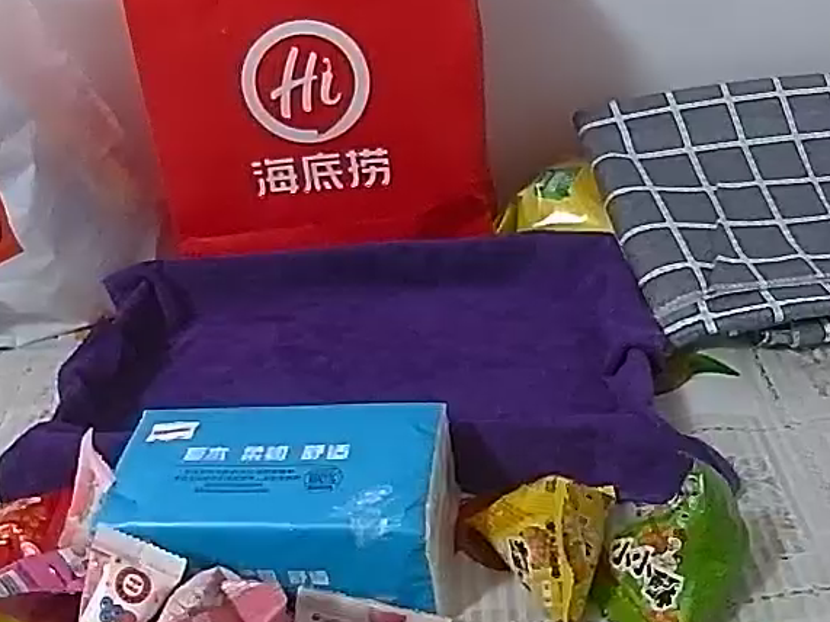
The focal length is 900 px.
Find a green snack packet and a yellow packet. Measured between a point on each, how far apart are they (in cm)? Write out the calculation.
Green snack packet: at (667, 574), depth ~ 36.0 cm
Yellow packet: at (545, 528), depth ~ 36.4 cm
Gap in the image plane ~ 5.3 cm
Depth gap = 36.4 - 36.0 = 0.4 cm
Total distance = sqrt(gap in the image plane**2 + depth gap**2) = sqrt(5.3**2 + 0.4**2) = 5.3 cm
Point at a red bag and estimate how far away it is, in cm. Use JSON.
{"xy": [304, 37], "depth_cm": 51.5}
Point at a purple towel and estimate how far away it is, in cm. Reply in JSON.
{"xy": [538, 345], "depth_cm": 55.2}
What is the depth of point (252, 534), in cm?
35.6
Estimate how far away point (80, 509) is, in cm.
38.4
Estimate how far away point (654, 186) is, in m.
0.602
